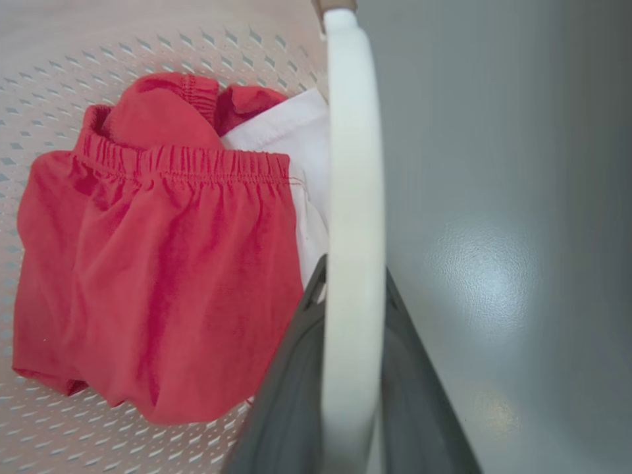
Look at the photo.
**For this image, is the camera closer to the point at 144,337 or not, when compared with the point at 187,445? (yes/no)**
Yes.

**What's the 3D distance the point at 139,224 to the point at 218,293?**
roughly 1.9 in

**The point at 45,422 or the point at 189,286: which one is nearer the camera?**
The point at 189,286 is closest.

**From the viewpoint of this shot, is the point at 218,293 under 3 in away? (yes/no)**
No.

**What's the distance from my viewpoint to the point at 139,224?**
Maybe 5.9 in.

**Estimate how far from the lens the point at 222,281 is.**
About 5.8 in.

